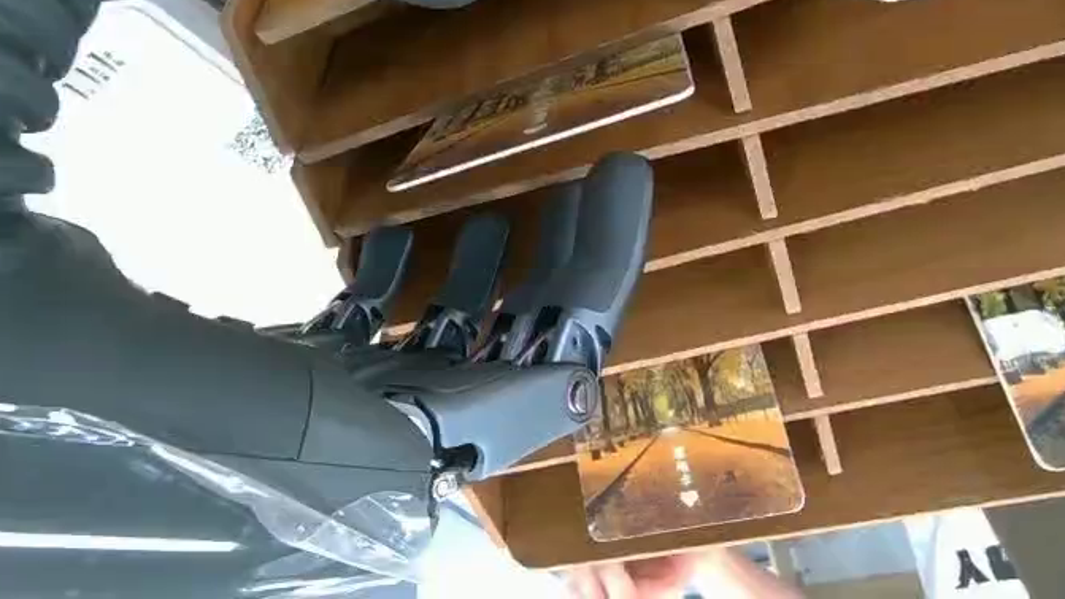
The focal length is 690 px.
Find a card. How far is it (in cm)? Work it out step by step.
Pixel: (684, 456)
Opposite edges: (578, 463), (784, 426)
Span in the image = √((784 - 578)² + (463 - 426)²) = 209 px
Real span ≈ 5.4 cm
Distance from the camera = focal length · real span / span in the image = 690 · 5.4 / 209 = 17.8 cm
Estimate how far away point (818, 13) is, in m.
0.156
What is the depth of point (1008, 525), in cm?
26.0
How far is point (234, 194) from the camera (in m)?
0.245
